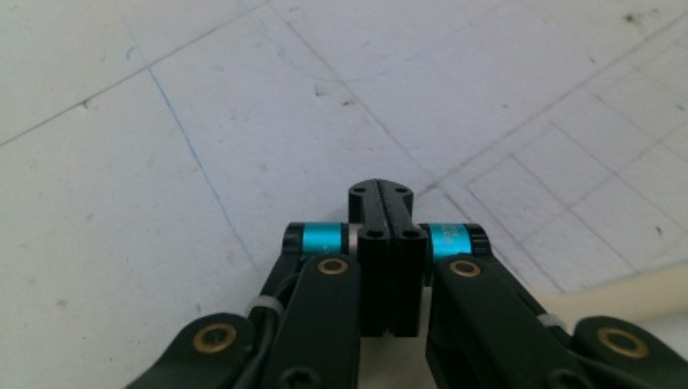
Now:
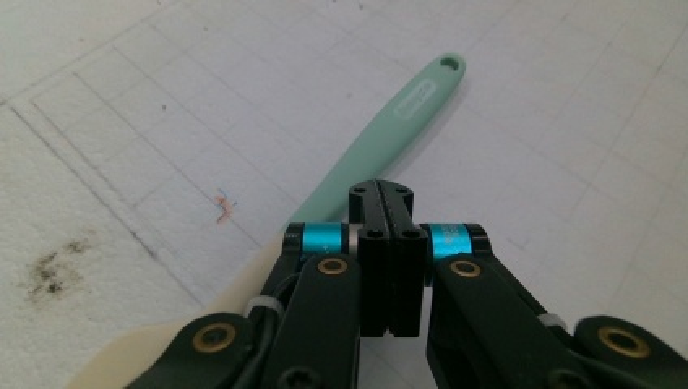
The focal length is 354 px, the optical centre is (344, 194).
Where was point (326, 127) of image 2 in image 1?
out of view
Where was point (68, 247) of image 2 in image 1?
out of view
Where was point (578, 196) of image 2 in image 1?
out of view
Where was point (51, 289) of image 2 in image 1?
out of view
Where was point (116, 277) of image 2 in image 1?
out of view
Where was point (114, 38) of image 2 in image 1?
[545, 106]
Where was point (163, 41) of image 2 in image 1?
[616, 118]
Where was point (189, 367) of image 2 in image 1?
on the gripper
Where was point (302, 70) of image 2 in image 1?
out of view
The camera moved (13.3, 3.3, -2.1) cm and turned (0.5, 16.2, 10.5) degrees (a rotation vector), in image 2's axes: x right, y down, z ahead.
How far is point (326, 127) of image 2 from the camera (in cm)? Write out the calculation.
Match in image 1: out of view, so can't triangulate
Depth by eye ≈ 14.2 cm
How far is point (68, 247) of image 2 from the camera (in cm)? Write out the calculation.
Match in image 1: out of view, so can't triangulate
Depth by eye ≈ 11.7 cm
